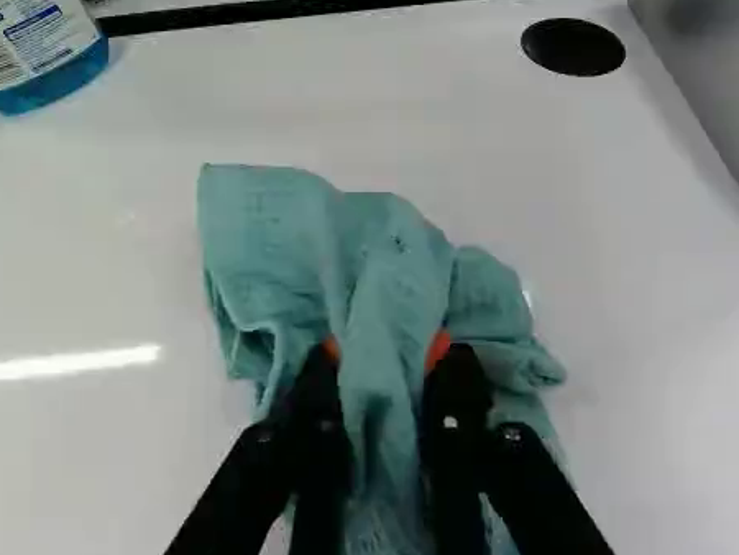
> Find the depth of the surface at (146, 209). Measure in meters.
0.262 meters
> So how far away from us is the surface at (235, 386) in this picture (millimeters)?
201 millimeters
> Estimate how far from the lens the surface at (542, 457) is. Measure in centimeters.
11.5 centimeters
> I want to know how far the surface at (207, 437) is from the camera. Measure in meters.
0.190 meters
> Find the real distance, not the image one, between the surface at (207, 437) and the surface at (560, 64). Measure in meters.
0.373 meters
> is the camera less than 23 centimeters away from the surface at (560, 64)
no
